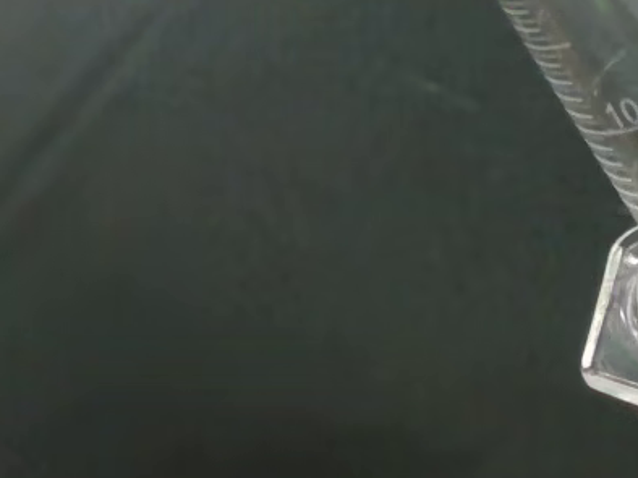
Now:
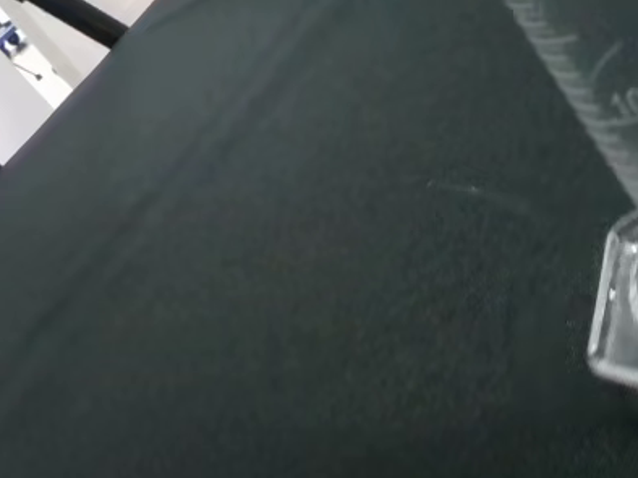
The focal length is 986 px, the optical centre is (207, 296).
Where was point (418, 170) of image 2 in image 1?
[390, 60]
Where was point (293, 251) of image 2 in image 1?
[285, 111]
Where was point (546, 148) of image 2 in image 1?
[493, 61]
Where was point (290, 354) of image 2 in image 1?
[293, 193]
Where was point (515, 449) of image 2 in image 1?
[470, 274]
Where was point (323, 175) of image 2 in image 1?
[305, 48]
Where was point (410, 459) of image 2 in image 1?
[396, 275]
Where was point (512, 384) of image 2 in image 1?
[468, 232]
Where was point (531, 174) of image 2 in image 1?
[482, 80]
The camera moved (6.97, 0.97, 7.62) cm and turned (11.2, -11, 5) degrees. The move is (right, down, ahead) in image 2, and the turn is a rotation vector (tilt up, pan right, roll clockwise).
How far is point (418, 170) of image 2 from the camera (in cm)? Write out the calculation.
In image 1: (390, 60)
Lens distortion: small
Without the rotation = (390, 60) rotated by (-11.2, 11, -5) degrees = (573, 227)
Parallax in x = 573 - 418 = 155 px
Pixels from centre = 573 - 207 = 366 px
Depth = (focal length · move right - pixels from centre · move ahead) / parallax = (986 · 6.97 - 366 · 7.62) / 155 = (6872.42 - 2788.92) / 155 = 4083.5 / 155 = 26.3 cm
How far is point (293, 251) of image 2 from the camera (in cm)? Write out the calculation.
In image 1: (285, 111)
Lens distortion: small
Without the rotation = (285, 111) rotated by (-11.2, 11, -5) degrees = (469, 289)
Parallax in x = 469 - 293 = 176 px
Pixels from centre = 469 - 207 = 262 px
Depth = (focal length · move right - pixels from centre · move ahead) / parallax = (986 · 6.97 - 262 · 7.62) / 176 = (6872.42 - 1996.44) / 176 = 4875.98 / 176 = 27.7 cm
